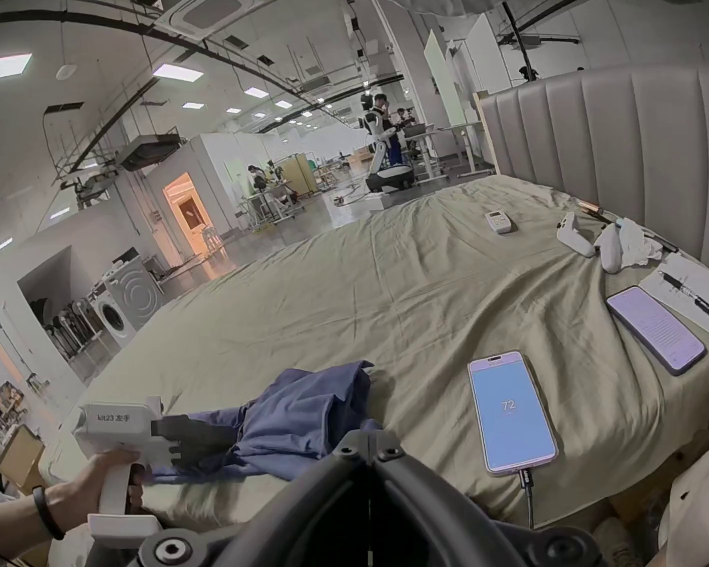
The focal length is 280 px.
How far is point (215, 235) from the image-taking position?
679.9 cm

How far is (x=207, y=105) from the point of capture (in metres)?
6.16

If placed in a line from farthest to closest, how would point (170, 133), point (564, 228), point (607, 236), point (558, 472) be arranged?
point (170, 133) > point (564, 228) > point (607, 236) > point (558, 472)

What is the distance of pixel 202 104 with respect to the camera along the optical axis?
6.08 meters

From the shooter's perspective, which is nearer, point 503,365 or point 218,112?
point 503,365

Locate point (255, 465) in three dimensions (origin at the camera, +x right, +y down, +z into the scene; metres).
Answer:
(-0.128, 0.222, 0.292)

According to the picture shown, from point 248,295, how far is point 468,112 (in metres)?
3.73

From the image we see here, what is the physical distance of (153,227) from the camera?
6.49 metres

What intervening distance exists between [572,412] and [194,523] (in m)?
0.48

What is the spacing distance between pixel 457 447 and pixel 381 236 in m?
0.72

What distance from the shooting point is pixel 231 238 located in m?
6.84

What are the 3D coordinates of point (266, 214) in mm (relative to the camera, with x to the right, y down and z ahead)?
(-2140, -1685, 6610)

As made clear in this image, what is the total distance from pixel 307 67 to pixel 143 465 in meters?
8.71

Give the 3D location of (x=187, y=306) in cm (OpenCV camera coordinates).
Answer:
(-75.2, 8.8, 113.6)

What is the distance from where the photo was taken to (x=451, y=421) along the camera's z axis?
26.9 centimetres

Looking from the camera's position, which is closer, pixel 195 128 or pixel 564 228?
pixel 564 228

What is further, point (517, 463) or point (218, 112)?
point (218, 112)

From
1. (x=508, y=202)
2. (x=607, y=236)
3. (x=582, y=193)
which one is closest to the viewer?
(x=607, y=236)

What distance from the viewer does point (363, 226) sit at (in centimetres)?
105.5

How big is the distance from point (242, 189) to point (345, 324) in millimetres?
7751

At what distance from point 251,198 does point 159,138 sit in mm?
3032

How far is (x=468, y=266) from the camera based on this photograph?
534 millimetres

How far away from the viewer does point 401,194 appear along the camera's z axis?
3706 millimetres
